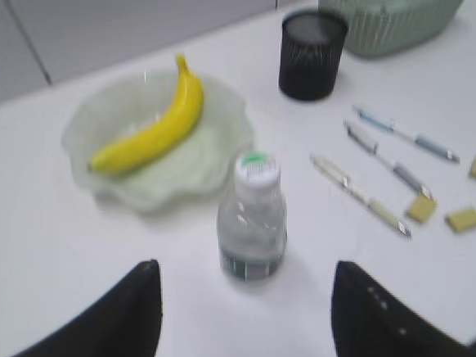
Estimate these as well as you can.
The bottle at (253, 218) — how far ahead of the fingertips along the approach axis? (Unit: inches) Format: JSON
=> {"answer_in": 6.5}
